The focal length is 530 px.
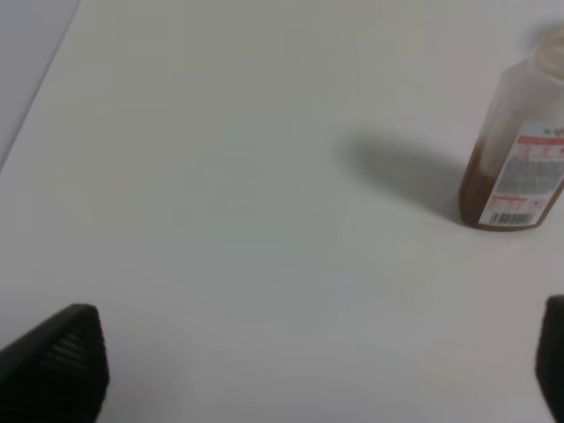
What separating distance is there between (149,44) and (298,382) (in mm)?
383

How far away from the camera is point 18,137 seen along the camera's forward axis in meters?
0.48

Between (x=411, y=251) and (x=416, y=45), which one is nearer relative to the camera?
(x=411, y=251)

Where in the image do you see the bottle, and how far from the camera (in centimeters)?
(519, 149), 33.5 centimeters

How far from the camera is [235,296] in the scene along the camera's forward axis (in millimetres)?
369

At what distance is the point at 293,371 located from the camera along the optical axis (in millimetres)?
334

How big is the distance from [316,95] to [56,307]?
0.929ft

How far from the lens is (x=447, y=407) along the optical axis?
315 mm

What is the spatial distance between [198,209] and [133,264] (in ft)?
0.21

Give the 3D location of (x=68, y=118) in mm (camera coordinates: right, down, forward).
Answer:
(-193, -81, 491)

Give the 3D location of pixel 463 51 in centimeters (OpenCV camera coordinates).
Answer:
(17.7, -15.2, 52.5)

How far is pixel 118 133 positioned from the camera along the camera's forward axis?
0.48 m

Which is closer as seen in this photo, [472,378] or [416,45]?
[472,378]

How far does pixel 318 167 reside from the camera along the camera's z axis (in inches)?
17.38

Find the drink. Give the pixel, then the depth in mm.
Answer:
(481, 186), 371 mm

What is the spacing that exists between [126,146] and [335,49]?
0.742ft

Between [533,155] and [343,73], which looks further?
[343,73]

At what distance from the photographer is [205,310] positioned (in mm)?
363

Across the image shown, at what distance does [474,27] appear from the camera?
54.7cm
